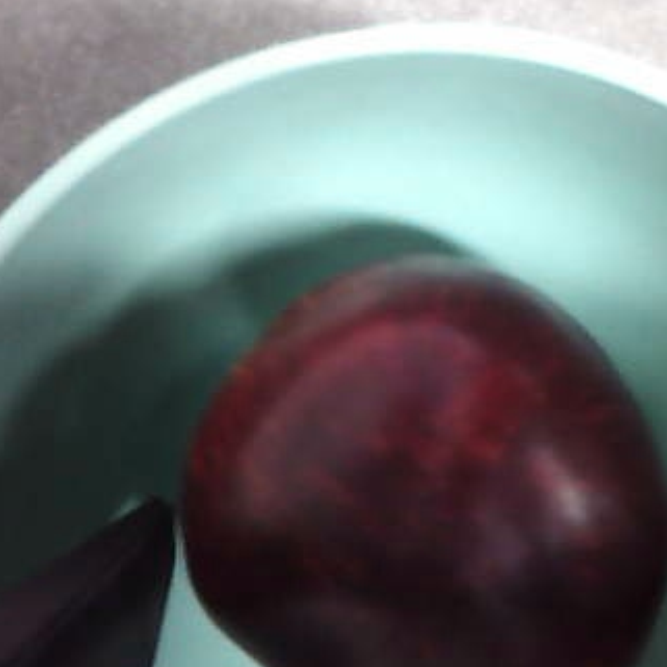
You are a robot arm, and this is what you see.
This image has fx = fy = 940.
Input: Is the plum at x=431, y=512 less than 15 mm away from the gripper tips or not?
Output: Nope
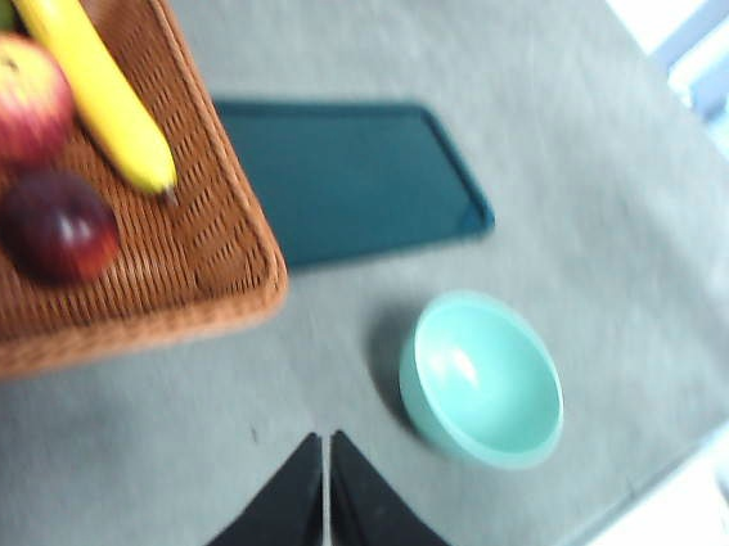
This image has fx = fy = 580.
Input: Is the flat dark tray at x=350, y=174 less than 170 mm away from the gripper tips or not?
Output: Nope
